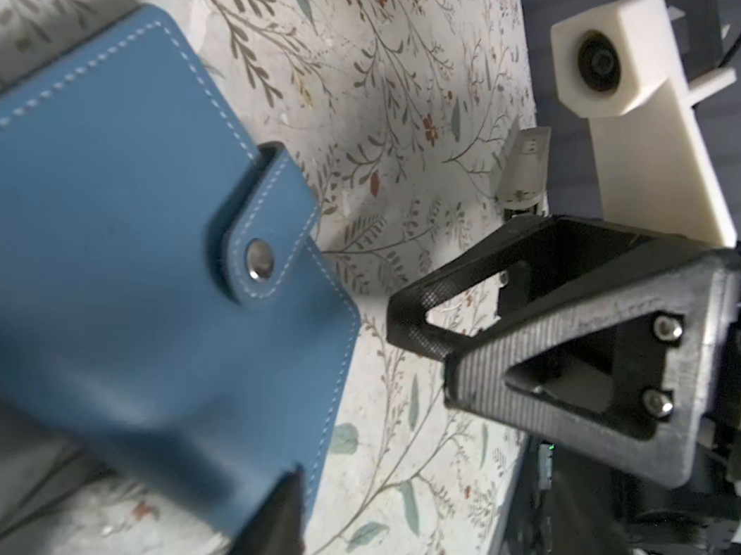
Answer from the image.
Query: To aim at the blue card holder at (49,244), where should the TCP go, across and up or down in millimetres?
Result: left 60; up 51
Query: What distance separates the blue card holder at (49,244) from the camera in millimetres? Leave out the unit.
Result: 77
